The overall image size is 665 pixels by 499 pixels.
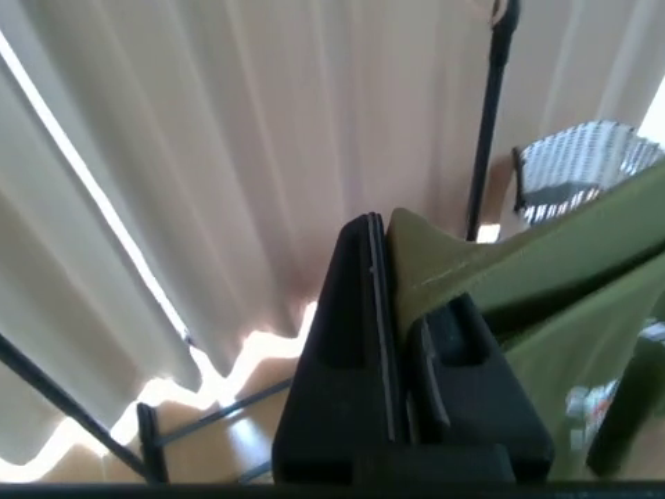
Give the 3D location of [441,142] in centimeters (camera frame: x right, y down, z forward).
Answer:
(21.8, -21.5, 89.2)

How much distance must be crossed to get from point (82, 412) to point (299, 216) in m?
0.496

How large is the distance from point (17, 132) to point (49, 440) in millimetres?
772

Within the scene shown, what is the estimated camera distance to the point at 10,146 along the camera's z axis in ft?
2.063

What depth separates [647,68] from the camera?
94.9 centimetres

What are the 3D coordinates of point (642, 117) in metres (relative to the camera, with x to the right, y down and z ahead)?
(0.754, -0.323, 1.059)

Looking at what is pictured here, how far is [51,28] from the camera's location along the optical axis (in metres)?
0.550

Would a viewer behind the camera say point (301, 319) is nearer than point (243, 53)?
No

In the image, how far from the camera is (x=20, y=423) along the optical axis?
986 mm

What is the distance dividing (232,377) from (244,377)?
0.031 metres

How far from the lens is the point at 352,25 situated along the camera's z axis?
671 millimetres

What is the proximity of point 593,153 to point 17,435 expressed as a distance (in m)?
1.408

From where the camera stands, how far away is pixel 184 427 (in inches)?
41.88

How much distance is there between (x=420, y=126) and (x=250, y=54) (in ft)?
1.151

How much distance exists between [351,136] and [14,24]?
0.491 meters

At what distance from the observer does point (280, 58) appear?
0.674 m

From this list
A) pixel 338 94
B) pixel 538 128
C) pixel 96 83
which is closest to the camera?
pixel 96 83

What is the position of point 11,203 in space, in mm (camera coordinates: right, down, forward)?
(-470, -68, 677)

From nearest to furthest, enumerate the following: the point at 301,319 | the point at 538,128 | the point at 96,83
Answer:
the point at 96,83
the point at 538,128
the point at 301,319

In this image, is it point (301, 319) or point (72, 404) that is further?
point (301, 319)

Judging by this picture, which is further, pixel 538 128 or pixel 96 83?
pixel 538 128

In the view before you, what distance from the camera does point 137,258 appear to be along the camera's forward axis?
32.96 inches

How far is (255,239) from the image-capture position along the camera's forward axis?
909 mm
